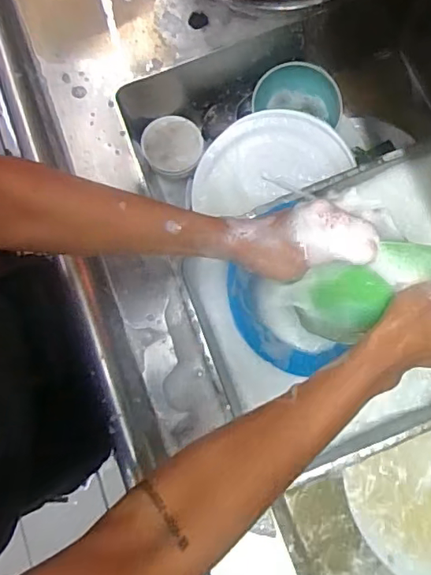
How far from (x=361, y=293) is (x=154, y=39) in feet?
1.62

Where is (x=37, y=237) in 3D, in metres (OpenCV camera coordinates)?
(-0.154, -0.047, 0.464)

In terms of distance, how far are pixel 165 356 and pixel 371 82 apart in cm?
58.7

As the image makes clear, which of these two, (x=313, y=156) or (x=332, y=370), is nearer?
(x=332, y=370)

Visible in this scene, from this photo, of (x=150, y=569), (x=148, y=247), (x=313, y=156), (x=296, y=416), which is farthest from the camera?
(x=313, y=156)

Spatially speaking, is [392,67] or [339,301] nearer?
[339,301]

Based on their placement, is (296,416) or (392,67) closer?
(296,416)

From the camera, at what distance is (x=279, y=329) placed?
0.70 metres

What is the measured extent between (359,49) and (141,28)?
1.166ft

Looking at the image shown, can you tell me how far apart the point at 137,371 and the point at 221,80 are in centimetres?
44.5

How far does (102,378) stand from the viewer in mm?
599

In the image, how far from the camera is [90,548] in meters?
0.38

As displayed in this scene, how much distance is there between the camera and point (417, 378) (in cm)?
64.3

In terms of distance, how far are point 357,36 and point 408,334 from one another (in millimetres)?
561

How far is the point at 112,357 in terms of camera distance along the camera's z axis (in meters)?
0.67

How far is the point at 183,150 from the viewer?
840 mm

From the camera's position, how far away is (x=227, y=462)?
410 millimetres

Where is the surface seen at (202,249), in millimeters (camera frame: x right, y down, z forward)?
(-11, -35, 457)

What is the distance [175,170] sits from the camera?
0.82 meters

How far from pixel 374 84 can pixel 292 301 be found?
55.4 centimetres

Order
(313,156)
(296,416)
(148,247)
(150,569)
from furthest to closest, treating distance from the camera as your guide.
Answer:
1. (313,156)
2. (148,247)
3. (296,416)
4. (150,569)

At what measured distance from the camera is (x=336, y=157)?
775 mm

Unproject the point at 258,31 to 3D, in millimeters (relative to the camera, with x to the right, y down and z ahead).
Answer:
(61, -366, 690)
